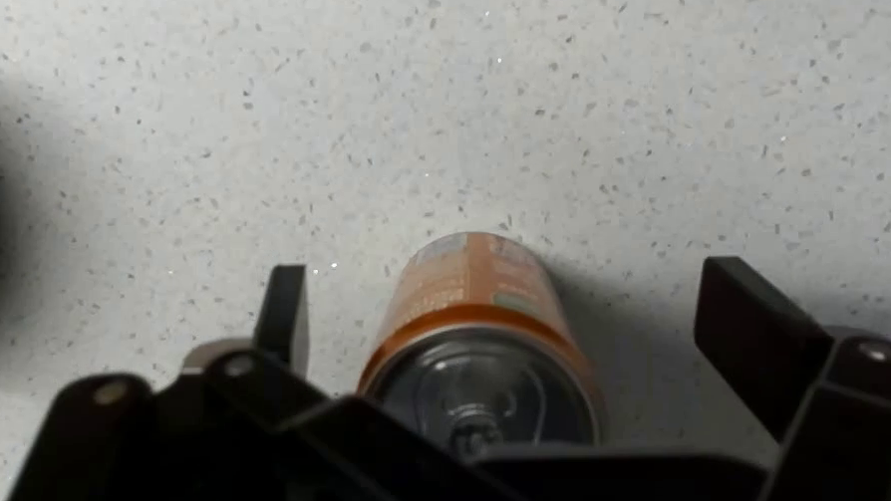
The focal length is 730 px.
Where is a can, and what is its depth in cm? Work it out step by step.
Pixel: (476, 374)
Edge pixels: (372, 354), (571, 333)
Size in the image = sqrt((571 - 372)^2 + (354 - 333)^2) = 200 px
Physical size ≈ 4.8 cm
Depth = focal length * physical size / size in the image = 730 * 4.8 / 200 = 17.5 cm
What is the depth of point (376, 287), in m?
0.267
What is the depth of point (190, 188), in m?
0.270
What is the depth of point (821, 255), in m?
0.249
